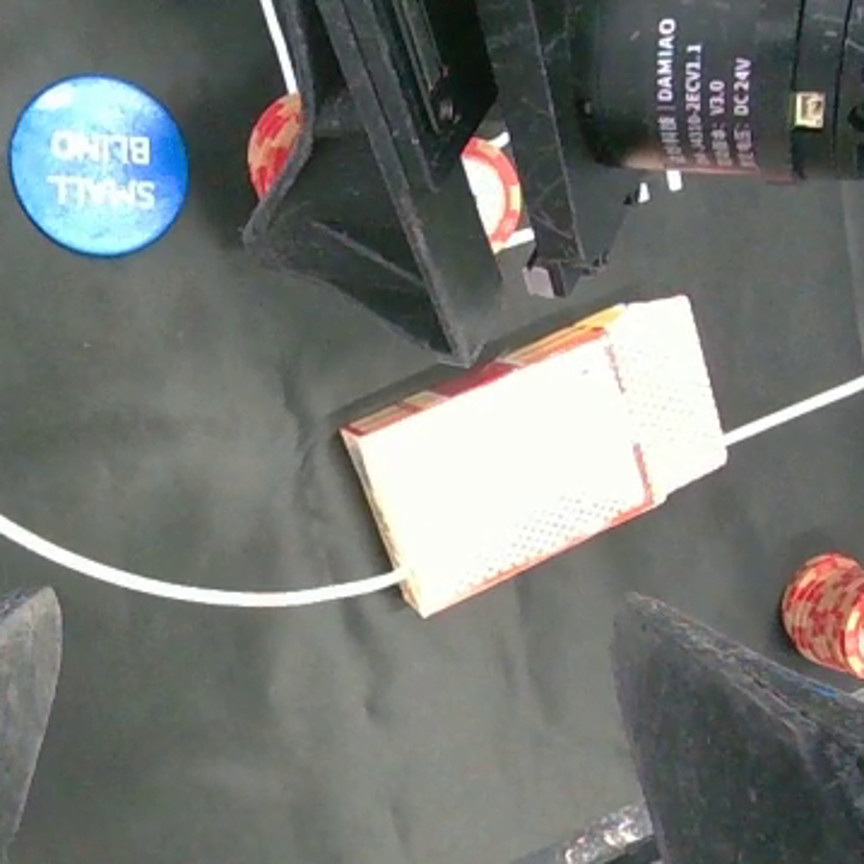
The blue button lies roughly 181 mm from the fingertips.
